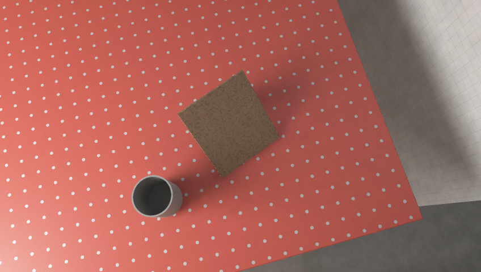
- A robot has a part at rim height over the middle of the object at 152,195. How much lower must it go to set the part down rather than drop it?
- 8.9 centimetres.
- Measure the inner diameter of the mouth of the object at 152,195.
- 6.6 centimetres.
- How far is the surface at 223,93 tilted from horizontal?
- 39°.
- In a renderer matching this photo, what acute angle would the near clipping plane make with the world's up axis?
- 76°.
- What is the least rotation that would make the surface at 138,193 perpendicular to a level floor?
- 0°.
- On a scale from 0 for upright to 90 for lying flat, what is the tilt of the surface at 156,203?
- 90°.
